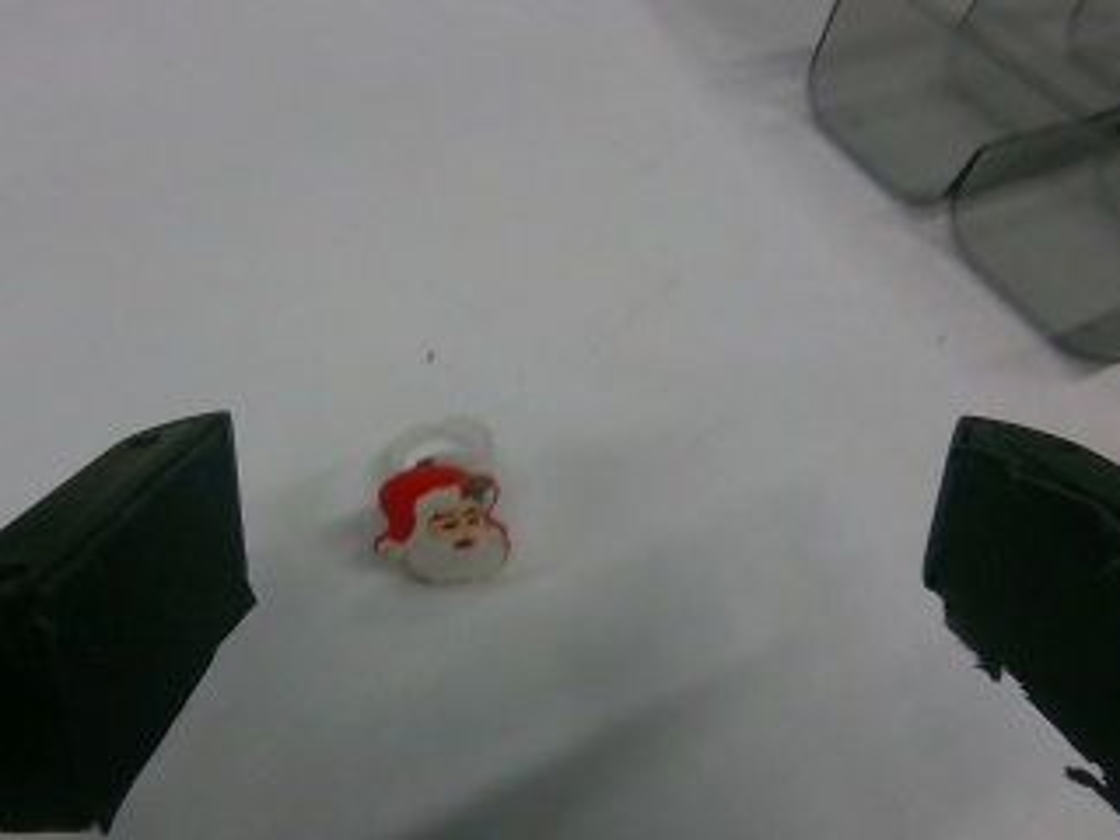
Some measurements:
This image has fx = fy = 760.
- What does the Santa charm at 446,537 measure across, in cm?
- 2 centimetres
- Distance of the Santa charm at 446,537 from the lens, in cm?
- 13 centimetres
